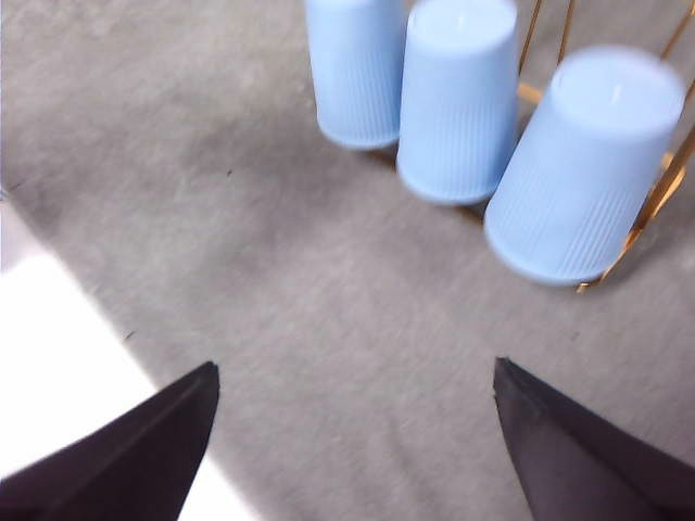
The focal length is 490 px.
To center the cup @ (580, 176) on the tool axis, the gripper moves 10.2 cm to the right and 2.6 cm up.
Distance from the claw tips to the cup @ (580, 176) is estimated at 15.9 cm.
